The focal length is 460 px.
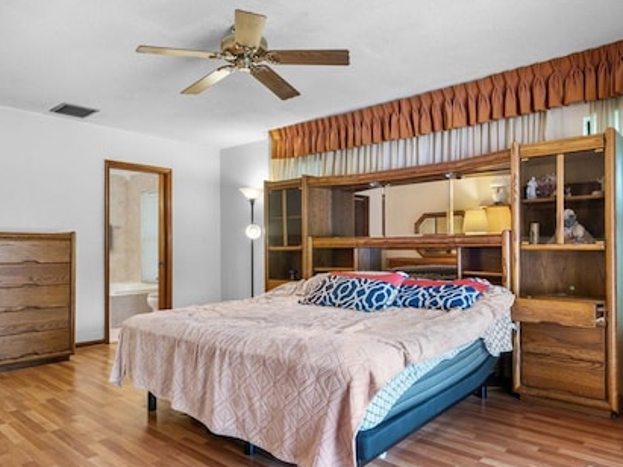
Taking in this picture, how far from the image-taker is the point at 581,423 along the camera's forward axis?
284 cm

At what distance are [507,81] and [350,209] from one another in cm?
171

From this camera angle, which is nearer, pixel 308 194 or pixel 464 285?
pixel 464 285

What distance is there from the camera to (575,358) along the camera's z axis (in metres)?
3.04

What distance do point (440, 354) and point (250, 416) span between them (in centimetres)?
98

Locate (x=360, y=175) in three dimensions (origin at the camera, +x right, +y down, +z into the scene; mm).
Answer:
(448, -551, 4379)

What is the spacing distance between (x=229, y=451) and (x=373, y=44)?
103 inches

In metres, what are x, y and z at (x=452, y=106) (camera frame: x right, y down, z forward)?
(1.16, -1.05, 3.91)

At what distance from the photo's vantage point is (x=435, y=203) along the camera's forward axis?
396cm

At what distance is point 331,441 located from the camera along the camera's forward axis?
184cm

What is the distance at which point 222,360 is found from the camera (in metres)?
2.25

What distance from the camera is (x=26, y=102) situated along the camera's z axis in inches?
159

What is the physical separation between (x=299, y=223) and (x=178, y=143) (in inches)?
80.8

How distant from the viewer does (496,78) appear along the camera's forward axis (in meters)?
3.67

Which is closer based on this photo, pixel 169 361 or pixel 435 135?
pixel 169 361

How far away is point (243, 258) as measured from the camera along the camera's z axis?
5.78 metres

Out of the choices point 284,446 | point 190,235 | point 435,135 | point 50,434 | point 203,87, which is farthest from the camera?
point 190,235

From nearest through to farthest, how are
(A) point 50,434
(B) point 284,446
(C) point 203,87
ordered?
(B) point 284,446 < (A) point 50,434 < (C) point 203,87

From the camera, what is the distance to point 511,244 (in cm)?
335

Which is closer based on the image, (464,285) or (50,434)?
(50,434)

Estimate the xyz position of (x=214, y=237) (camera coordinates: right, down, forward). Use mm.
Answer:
(-1308, 52, 6031)

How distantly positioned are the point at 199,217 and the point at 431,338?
165 inches

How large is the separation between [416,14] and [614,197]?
168 cm
